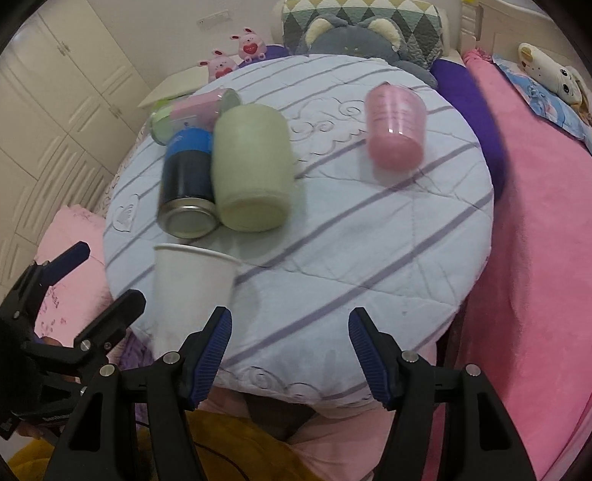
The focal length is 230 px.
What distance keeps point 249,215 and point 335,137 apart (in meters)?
0.140

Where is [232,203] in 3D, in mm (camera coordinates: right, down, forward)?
(-46, -28, 167)

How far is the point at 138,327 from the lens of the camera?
202 millimetres

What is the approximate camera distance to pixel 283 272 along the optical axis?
191 millimetres

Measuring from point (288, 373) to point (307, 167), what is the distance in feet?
0.627

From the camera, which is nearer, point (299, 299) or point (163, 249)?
point (163, 249)

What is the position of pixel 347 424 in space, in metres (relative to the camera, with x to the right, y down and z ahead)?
(0.081, 0.275, 0.268)

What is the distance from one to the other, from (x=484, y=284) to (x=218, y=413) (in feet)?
2.071

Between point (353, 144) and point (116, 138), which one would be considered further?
point (116, 138)

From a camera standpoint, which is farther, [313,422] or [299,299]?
[313,422]

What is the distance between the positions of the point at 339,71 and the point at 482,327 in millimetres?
585

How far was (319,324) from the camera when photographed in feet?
0.541

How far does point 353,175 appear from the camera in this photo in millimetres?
216

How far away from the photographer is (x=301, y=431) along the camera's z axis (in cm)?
30.6

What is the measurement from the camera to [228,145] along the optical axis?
0.180 metres

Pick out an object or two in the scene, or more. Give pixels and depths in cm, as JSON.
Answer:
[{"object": "cup", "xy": [192, 293], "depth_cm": 15.0}]

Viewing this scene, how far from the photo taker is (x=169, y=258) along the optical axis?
0.487 ft

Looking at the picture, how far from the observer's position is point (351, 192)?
0.679 ft
